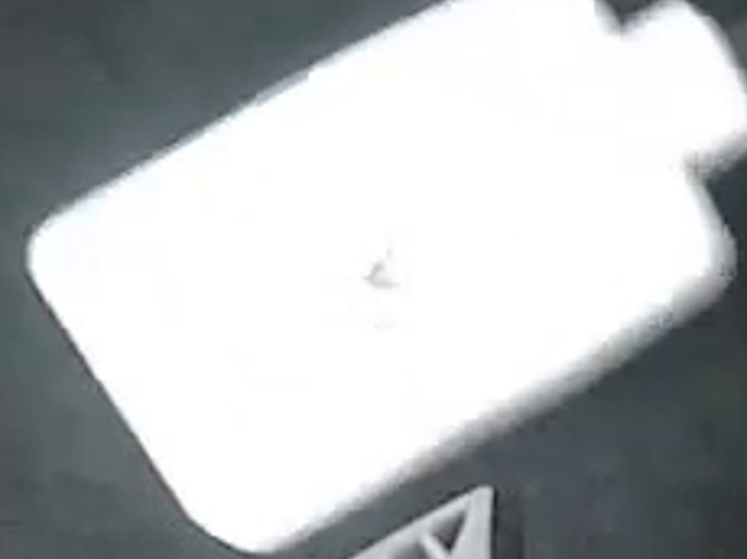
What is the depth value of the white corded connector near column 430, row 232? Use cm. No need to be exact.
12 cm.
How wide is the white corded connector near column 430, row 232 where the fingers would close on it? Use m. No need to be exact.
0.03 m.
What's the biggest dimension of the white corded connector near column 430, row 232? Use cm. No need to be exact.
6 cm.
